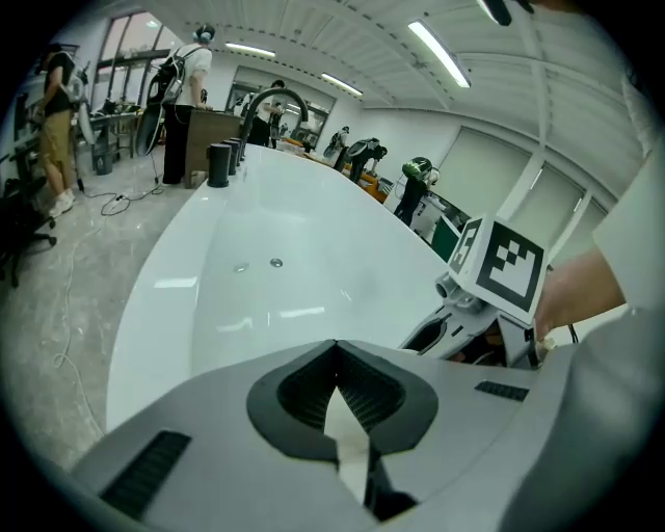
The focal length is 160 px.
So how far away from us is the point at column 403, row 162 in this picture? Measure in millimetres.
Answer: 3177 millimetres
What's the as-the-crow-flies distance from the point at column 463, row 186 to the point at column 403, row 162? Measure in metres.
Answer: 1.544 metres
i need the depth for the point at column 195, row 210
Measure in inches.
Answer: 7.3 inches
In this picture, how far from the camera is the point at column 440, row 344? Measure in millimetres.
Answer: 120 millimetres
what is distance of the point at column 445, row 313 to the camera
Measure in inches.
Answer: 6.1 inches
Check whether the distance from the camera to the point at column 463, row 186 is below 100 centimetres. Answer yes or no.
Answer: No
